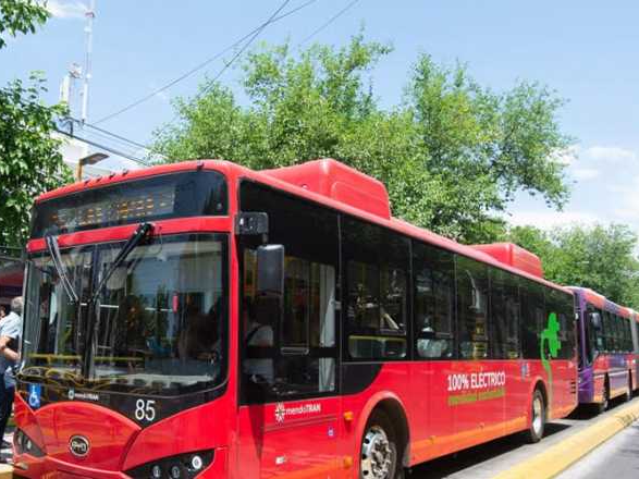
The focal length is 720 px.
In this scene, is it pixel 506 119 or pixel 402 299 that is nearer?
pixel 402 299

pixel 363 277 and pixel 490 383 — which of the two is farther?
pixel 490 383

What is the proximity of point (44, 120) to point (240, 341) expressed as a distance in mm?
7247

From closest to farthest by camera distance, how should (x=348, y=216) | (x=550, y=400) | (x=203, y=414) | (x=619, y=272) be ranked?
(x=203, y=414) < (x=348, y=216) < (x=550, y=400) < (x=619, y=272)

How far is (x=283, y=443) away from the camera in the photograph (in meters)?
5.68

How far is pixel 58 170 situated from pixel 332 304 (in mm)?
6946

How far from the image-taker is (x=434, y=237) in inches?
355

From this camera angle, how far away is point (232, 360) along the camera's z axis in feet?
16.7

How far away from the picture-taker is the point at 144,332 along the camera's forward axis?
5163mm

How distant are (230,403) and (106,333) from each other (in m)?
1.09

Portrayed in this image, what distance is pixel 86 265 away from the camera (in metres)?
5.68

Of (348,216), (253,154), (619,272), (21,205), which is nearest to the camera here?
(348,216)

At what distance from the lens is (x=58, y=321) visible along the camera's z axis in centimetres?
568

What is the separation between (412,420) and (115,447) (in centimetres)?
365

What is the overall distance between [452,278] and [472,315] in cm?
91

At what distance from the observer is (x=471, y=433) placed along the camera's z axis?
9.62 metres

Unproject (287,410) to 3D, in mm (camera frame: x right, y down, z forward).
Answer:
(-253, 1359, 5731)

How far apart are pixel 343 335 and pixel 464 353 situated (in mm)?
3341

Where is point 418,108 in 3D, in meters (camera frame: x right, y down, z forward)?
(4.36, -5.81, 32.44)

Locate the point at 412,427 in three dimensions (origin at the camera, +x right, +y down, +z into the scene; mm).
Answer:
(977, 1996, 7784)

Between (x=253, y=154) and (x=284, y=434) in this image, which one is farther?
(x=253, y=154)

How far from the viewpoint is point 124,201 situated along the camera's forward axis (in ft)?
18.7

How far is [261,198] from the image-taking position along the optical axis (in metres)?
5.65
